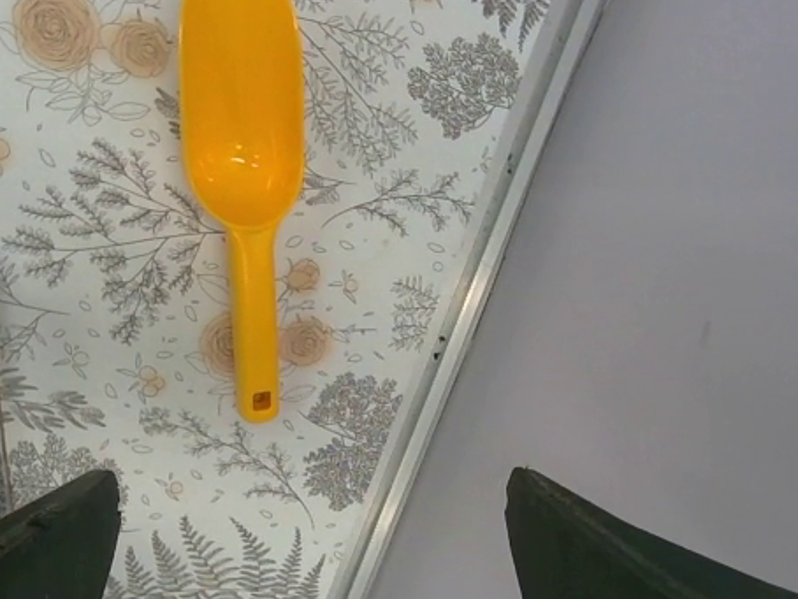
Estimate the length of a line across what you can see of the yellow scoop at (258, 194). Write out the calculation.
True span: about 5.1 cm
Endpoints: (195, 194), (297, 194)
Apparent span = 297 - 195 = 102 px
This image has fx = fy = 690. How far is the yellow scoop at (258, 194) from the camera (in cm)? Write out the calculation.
Depth = focal length * true span / apparent span = 690 * 5.1 / 102 = 34.5 cm
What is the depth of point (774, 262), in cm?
28.0
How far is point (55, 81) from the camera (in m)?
0.34
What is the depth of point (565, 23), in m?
0.40
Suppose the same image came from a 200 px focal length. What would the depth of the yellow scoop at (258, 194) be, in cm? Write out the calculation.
Depth = focal length * true span / apparent span = 200 * 5.1 / 102 = 10.0 cm
